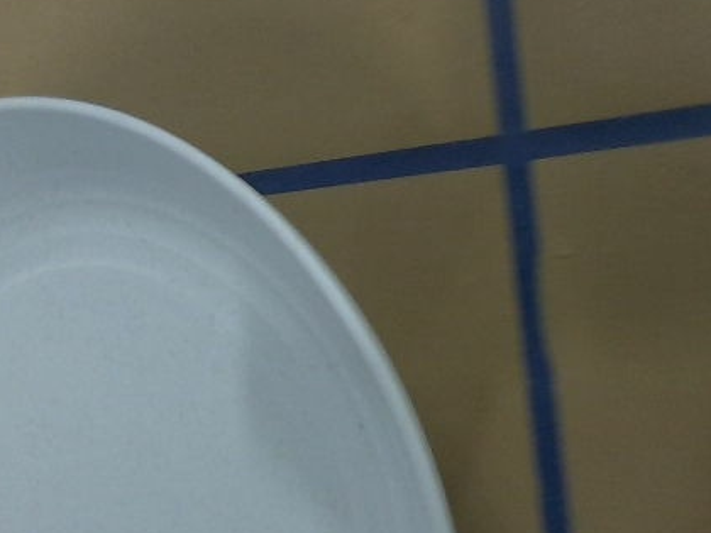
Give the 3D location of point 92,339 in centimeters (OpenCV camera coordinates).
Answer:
(-6.9, 1.9, 21.1)

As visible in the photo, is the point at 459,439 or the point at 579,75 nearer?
the point at 579,75

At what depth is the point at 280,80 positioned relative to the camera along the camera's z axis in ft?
0.978

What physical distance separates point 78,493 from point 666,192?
0.190m

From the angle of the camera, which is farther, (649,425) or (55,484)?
(649,425)

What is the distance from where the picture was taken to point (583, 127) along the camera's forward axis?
25.0 cm

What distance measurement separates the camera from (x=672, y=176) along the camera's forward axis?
23.9 centimetres

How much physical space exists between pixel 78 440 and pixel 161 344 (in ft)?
0.106

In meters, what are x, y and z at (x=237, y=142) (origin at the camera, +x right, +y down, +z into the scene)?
(-0.046, -0.048, 0.306)

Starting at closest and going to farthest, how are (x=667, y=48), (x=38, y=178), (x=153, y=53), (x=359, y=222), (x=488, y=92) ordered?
1. (x=38, y=178)
2. (x=667, y=48)
3. (x=488, y=92)
4. (x=359, y=222)
5. (x=153, y=53)

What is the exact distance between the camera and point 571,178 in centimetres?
25.2

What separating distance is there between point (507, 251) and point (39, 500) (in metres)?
0.158

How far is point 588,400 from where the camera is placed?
0.253 meters

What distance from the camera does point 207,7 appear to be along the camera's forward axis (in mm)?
311

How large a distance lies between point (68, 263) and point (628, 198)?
0.552 feet

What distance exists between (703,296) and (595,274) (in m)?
0.033

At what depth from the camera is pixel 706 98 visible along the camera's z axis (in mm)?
234

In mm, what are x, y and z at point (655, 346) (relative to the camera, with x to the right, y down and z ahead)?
(94, 25, 244)

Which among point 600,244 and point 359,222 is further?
point 359,222

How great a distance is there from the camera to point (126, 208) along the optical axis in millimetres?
218

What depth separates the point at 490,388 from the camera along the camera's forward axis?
267 millimetres

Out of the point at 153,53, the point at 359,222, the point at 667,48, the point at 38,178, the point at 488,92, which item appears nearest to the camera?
the point at 38,178

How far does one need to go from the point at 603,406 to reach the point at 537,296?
0.041 m
